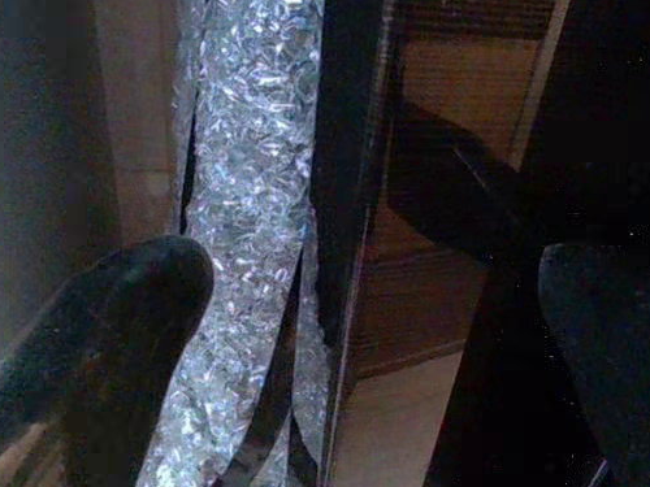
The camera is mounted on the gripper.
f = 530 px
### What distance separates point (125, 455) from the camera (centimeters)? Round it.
The depth is 7 cm.

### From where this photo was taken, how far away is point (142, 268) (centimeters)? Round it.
That's 8 cm.

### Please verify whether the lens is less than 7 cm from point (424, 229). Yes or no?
No

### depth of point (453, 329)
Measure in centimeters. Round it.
I'd say 11 cm.

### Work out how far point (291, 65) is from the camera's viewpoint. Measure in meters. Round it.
About 0.12 m.

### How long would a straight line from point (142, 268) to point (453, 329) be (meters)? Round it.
I get 0.06 m.

